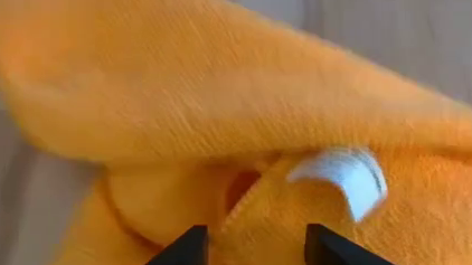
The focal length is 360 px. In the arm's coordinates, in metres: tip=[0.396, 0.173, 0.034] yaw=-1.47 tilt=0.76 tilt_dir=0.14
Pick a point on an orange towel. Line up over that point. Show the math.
Orange towel: at (161, 86)
Spot straight below the gripper: (258, 246)
Offset right in the picture ≈ -0.034 m
Offset up in the picture ≈ 0.058 m
Picture right, in the arm's axes = (cos(yaw), sin(yaw)) = (cos(-1.47), sin(-1.47)) = (0.101, -0.995)
Picture up, in the arm's axes = (-sin(yaw), cos(yaw)) = (0.995, 0.101)
Move = offset right × picture right + offset up × picture up = -0.034 × (0.101, -0.995) + 0.058 × (0.995, 0.101) = (0.054, 0.040) m
Target = tip + move = (0.396, 0.173) + (0.054, 0.040) = (0.450, 0.213) m
Distance to move = √(0.054² + 0.040²) = 0.067 m
Lined up before the move (within 0.02 m)? 0.067 ≥ 0.02, so no
